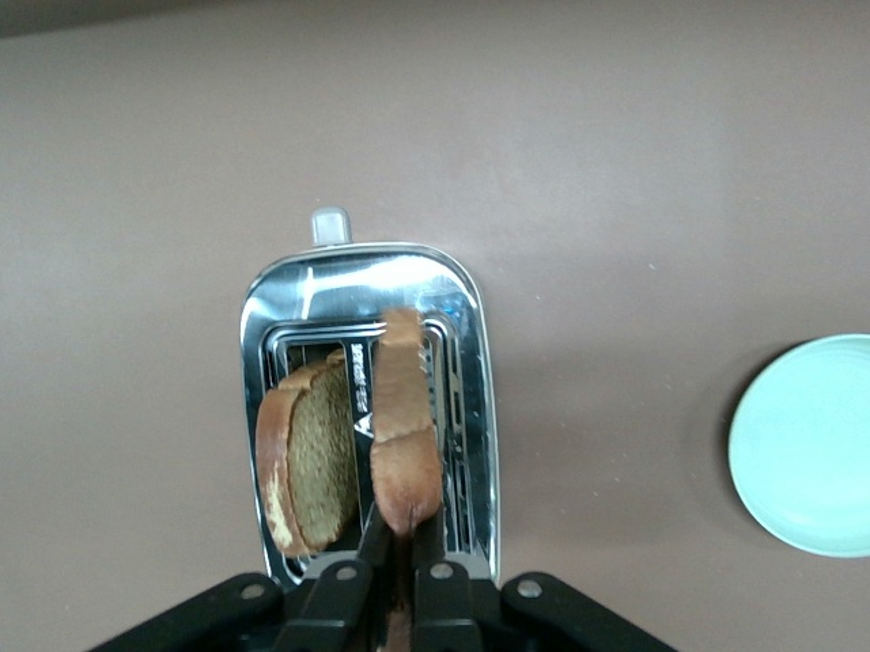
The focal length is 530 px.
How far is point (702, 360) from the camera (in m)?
0.479
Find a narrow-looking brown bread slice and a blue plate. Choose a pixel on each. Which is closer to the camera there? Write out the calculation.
Narrow-looking brown bread slice: at (405, 458), depth: about 14.7 cm
Blue plate: at (798, 447), depth: about 47.4 cm
Comparison: 14.7 < 47.4
Answer: narrow-looking brown bread slice
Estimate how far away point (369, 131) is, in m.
0.482
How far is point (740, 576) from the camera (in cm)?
49.4
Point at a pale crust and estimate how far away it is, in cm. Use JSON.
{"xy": [279, 404], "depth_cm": 28.6}
